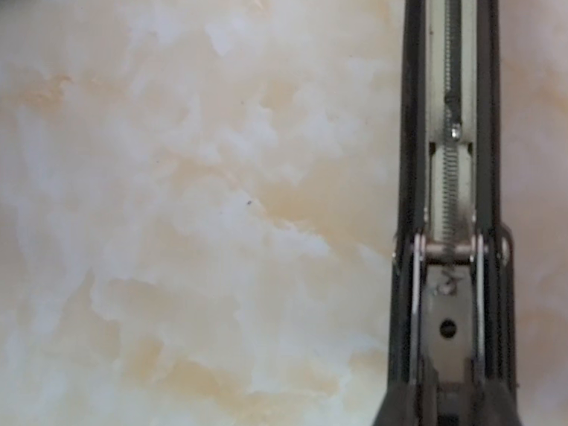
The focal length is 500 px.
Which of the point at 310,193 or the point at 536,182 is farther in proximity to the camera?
the point at 310,193

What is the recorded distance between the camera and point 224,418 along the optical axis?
158 mm

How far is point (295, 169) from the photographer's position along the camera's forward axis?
15.1 cm

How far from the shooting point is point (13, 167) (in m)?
0.186

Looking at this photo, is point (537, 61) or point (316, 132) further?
point (316, 132)

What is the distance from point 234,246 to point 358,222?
3.7 centimetres

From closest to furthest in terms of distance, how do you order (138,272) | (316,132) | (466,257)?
(466,257) → (316,132) → (138,272)

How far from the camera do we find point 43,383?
0.179m

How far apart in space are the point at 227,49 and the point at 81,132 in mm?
51

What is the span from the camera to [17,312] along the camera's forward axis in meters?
0.183

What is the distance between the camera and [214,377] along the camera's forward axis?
160 mm

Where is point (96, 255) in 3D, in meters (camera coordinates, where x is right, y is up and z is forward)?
(-0.051, -0.010, 0.174)

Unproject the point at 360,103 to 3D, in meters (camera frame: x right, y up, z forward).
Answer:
(0.022, 0.029, 0.144)

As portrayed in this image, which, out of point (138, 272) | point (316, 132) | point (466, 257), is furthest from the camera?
point (138, 272)

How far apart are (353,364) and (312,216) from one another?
0.039 metres

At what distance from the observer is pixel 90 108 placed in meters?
0.176

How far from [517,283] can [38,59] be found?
16.1cm

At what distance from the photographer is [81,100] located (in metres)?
0.178

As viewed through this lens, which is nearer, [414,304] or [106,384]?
[414,304]

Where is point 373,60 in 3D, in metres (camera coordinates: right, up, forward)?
(0.025, 0.041, 0.142)

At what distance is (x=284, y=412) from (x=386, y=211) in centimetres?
5.7

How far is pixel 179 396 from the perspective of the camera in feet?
0.536

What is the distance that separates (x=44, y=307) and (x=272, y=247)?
0.070m
